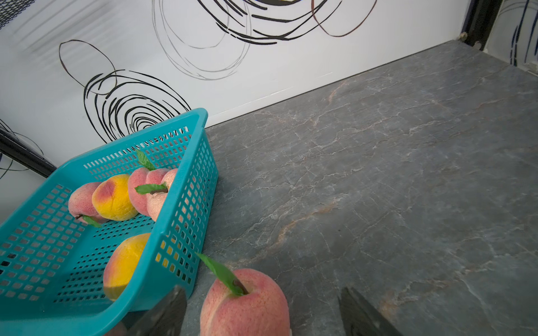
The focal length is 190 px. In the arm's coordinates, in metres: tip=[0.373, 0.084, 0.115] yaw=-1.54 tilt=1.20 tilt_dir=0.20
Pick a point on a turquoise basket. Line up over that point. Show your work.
Turquoise basket: pixel (55, 252)
Spot straight below the gripper: (312, 303)
Error right in the image ≈ -0.432 m
Error up in the image ≈ 0.077 m
Image right, in the arm's axes = (cos(yaw), sin(yaw)) = (cos(-1.54), sin(-1.54)) = (0.031, -1.000)
Image up, in the arm's axes = (-sin(yaw), cos(yaw)) = (1.000, 0.031)
Move = error right × image right + error up × image up = -0.432 × (0.031, -1.000) + 0.077 × (1.000, 0.031) = (0.064, 0.434) m
Target = tip + move = (0.373, 0.084) + (0.064, 0.434) = (0.437, 0.518) m
Length of the move = √(0.064² + 0.434²) = 0.439 m
Lined up to begin with (within 0.02 m)? 0.439 ≥ 0.02, so no
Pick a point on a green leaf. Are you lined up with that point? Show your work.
Green leaf: pixel (144, 161)
Spot straight below the gripper: (312, 303)
Error right in the image ≈ -0.233 m
Error up in the image ≈ 0.182 m
Image right, in the arm's axes = (cos(yaw), sin(yaw)) = (cos(-1.54), sin(-1.54)) = (0.031, -1.000)
Image up, in the arm's axes = (-sin(yaw), cos(yaw)) = (1.000, 0.031)
Move = error right × image right + error up × image up = -0.233 × (0.031, -1.000) + 0.182 × (1.000, 0.031) = (0.175, 0.239) m
Target = tip + move = (0.373, 0.084) + (0.175, 0.239) = (0.548, 0.323) m
Length of the move = √(0.175² + 0.239²) = 0.296 m
Lined up (within 0.02 m)? 0.296 ≥ 0.02, so no
